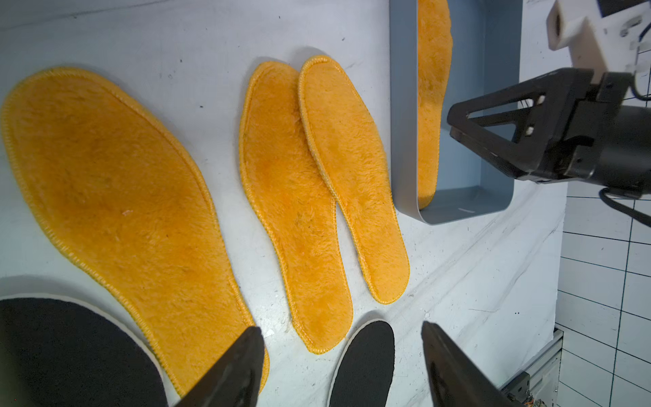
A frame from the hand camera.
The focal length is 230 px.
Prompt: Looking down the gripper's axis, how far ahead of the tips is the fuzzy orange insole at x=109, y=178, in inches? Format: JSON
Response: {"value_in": 2.4}

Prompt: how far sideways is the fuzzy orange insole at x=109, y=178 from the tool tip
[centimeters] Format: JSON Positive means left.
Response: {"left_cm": 13.1}

